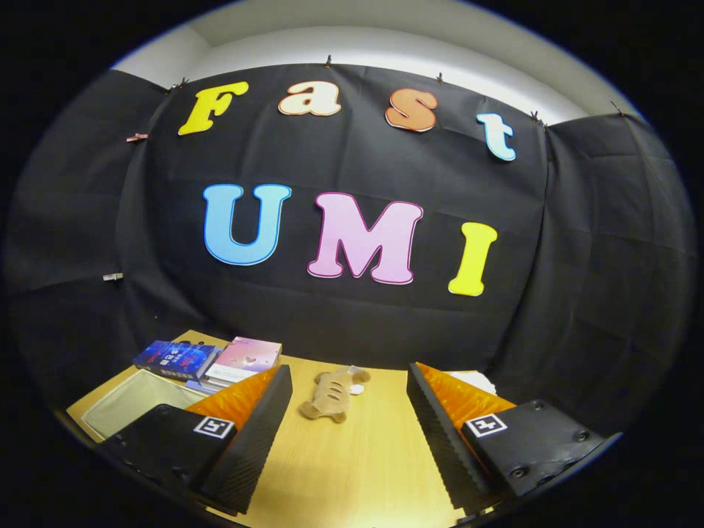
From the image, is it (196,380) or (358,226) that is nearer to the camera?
(196,380)

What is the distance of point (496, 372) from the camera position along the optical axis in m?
0.90

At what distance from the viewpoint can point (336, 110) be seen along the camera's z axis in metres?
0.73

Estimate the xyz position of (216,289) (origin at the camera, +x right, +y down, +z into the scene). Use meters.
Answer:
(-0.523, 0.107, 0.822)

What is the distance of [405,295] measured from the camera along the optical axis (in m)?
0.83

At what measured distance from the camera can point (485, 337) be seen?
0.87 m

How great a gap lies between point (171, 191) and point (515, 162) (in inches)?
57.64

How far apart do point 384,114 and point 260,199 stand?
1.938 feet

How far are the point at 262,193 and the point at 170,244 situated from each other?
18.93 inches

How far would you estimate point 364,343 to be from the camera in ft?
2.77

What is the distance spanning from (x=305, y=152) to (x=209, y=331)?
0.92 m

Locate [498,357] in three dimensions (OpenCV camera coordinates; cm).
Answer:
(69.9, 50.4, 91.3)

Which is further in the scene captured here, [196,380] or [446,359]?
[446,359]

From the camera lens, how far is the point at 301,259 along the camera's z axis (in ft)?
2.64

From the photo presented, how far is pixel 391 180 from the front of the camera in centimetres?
77.7

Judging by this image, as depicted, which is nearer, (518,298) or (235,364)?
(235,364)

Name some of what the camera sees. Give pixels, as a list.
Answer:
- box [130,405]

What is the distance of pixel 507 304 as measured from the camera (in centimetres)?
85.5
